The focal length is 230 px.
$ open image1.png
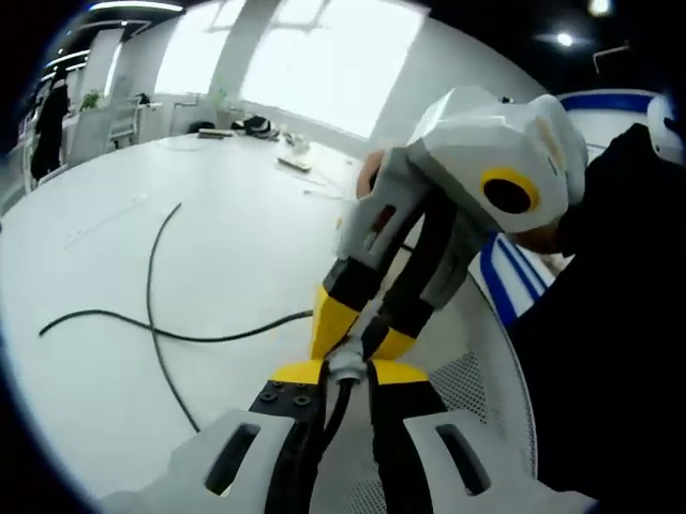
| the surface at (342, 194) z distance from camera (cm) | 92.9 |
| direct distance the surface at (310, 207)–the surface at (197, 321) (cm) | 52.0 |
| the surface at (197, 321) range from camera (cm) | 27.7 |
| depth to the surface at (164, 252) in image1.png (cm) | 33.7 |
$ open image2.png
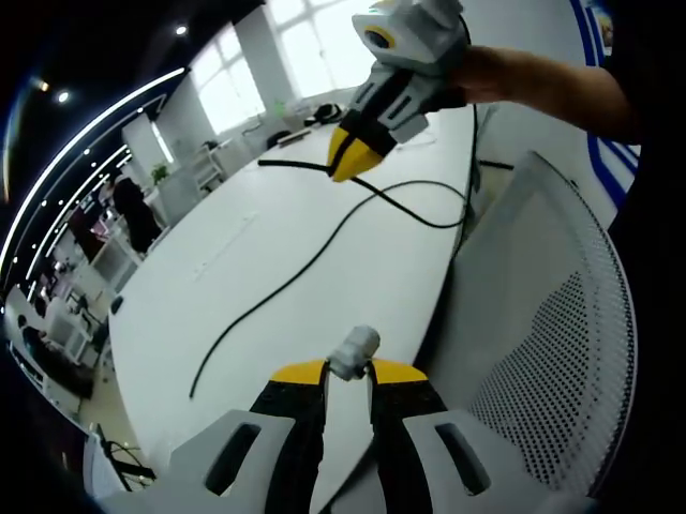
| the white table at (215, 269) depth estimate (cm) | 53.5 |
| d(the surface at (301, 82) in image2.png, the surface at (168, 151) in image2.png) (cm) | 401.0 |
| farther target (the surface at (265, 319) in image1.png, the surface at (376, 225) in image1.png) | surface at (265, 319) in image1.png |
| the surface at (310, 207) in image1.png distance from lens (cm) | 71.5 |
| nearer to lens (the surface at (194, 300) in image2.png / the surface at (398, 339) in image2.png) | surface at (398, 339) in image2.png |
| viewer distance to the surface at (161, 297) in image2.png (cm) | 52.9 |
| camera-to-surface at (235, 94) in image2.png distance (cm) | 252.1 |
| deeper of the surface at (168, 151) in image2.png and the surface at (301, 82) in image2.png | surface at (168, 151) in image2.png |
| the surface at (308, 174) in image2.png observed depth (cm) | 78.5 |
